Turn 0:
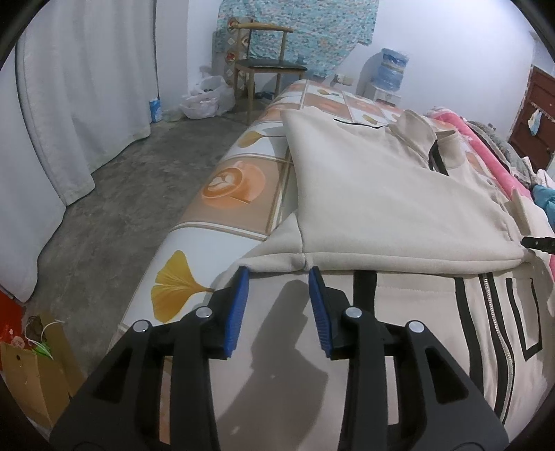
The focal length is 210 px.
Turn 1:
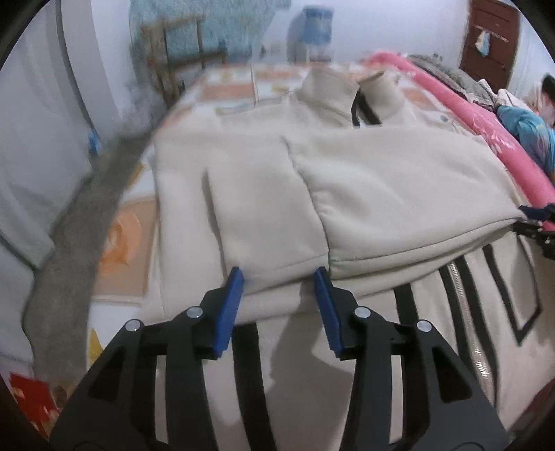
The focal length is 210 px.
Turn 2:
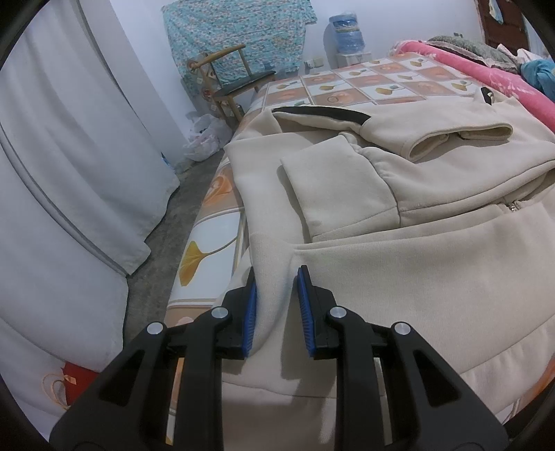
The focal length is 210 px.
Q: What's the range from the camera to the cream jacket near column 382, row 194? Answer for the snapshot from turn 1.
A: It's about 15.2cm away.
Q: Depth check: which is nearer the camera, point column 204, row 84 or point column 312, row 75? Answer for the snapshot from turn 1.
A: Pretty sure it's point column 312, row 75.
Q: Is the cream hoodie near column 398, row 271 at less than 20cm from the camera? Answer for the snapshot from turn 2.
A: Yes
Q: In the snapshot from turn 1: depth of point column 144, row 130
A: The camera is 113.6cm from point column 144, row 130.
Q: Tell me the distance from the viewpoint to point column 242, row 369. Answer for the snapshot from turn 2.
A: Roughly 10.0cm.
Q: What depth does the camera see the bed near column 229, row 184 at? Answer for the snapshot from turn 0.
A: Close to 18.7cm.
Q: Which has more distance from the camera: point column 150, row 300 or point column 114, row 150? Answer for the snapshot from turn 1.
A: Point column 114, row 150 is farther.
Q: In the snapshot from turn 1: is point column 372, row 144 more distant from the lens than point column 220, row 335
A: Yes
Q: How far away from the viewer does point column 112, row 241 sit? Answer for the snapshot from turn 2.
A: Around 91.2cm.
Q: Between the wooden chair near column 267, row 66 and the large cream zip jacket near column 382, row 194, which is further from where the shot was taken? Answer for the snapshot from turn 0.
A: The wooden chair is more distant.
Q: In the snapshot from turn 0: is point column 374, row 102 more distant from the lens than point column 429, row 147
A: Yes
